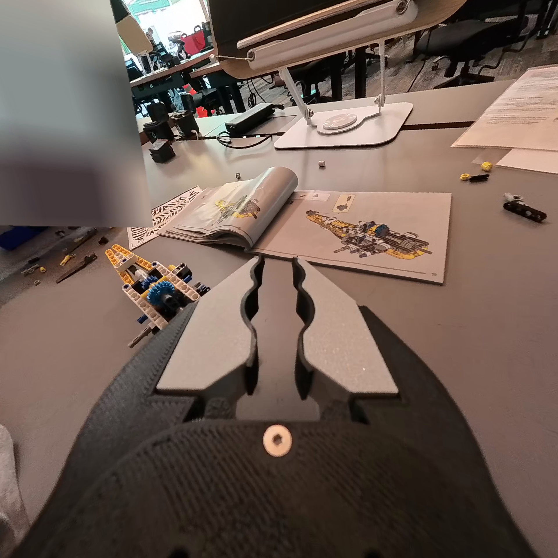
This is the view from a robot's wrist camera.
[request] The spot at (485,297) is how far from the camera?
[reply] 17 centimetres
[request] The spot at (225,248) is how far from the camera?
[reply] 29 centimetres
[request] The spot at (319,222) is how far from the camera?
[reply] 27 centimetres
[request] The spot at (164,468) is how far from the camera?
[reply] 5 centimetres
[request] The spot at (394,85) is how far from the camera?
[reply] 257 centimetres
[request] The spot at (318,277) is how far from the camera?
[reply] 11 centimetres
